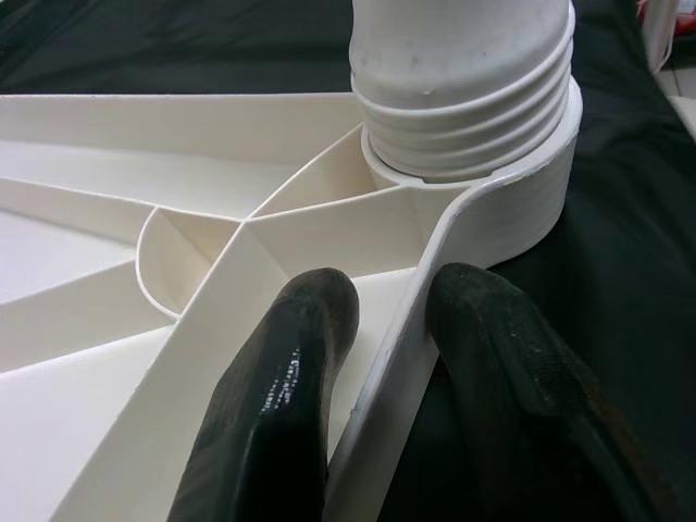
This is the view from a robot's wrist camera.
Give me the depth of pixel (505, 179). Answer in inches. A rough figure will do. 4 in
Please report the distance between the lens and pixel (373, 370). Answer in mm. 87 mm
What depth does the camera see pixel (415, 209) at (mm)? 111 mm
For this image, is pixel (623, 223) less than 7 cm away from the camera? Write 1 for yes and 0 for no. 0
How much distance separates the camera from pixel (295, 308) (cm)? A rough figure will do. 7 cm
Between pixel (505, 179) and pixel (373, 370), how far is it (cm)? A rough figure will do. 5 cm
